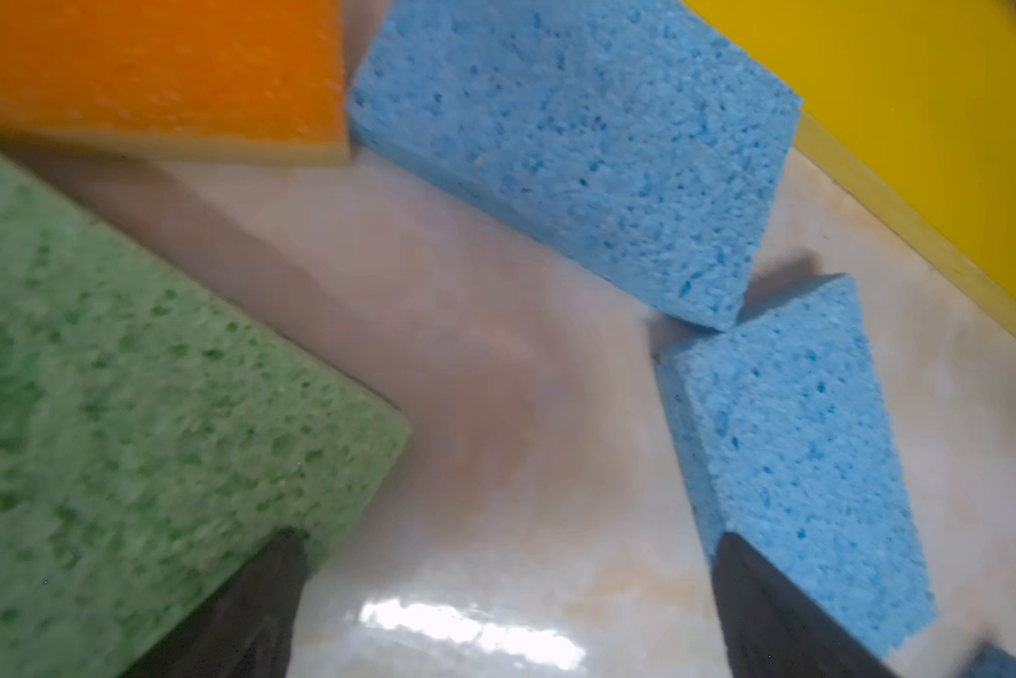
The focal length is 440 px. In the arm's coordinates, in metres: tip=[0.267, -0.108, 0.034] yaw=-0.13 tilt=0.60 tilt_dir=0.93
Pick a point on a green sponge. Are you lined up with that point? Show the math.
Green sponge: at (112, 432)
Spot straight below the gripper: (466, 508)
Gap right in the picture ~ -0.072 m
Gap up in the picture ~ 0.028 m
Picture right, in the arm's axes = (cos(yaw), sin(yaw)) = (cos(-0.13), sin(-0.13)) = (0.992, -0.130)
Picture up, in the arm's axes = (-sin(yaw), cos(yaw)) = (0.130, 0.992)
Move = gap right * picture right + gap up * picture up = -0.072 * (0.992, -0.130) + 0.028 * (0.130, 0.992) = (-0.068, 0.037) m
Target = tip + move = (0.267, -0.108) + (-0.068, 0.037) = (0.199, -0.071) m
Distance to move = sqrt((-0.068)**2 + 0.037**2) = 0.077 m
Lined up (within 0.02 m)? 0.077 >= 0.02, so no
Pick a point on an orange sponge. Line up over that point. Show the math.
Orange sponge: at (117, 30)
Spot straight below the gripper: (466, 508)
Gap right in the picture ~ -0.076 m
Gap up in the picture ~ 0.101 m
Picture right, in the arm's axes = (cos(yaw), sin(yaw)) = (cos(-0.13), sin(-0.13)) = (0.992, -0.130)
Picture up, in the arm's axes = (-sin(yaw), cos(yaw)) = (0.130, 0.992)
Move = gap right * picture right + gap up * picture up = -0.076 * (0.992, -0.130) + 0.101 * (0.130, 0.992) = (-0.062, 0.110) m
Target = tip + move = (0.267, -0.108) + (-0.062, 0.110) = (0.205, 0.002) m
Distance to move = sqrt((-0.062)**2 + 0.110**2) = 0.126 m
Lined up before the move (within 0.02 m)? 0.126 >= 0.02, so no
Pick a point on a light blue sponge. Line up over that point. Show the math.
Light blue sponge: at (1003, 677)
Spot straight below the gripper: (466, 508)
Gap right in the picture ~ 0.211 m
Gap up in the picture ~ -0.081 m
Picture right, in the arm's axes = (cos(yaw), sin(yaw)) = (cos(-0.13), sin(-0.13)) = (0.992, -0.130)
Picture up, in the arm's axes = (-sin(yaw), cos(yaw)) = (0.130, 0.992)
Move = gap right * picture right + gap up * picture up = 0.211 * (0.992, -0.130) + (-0.081) * (0.130, 0.992) = (0.199, -0.108) m
Target = tip + move = (0.267, -0.108) + (0.199, -0.108) = (0.466, -0.216) m
Distance to move = sqrt(0.199**2 + (-0.108)**2) = 0.226 m
Lined up before the move (within 0.02 m)? 0.226 >= 0.02, so no
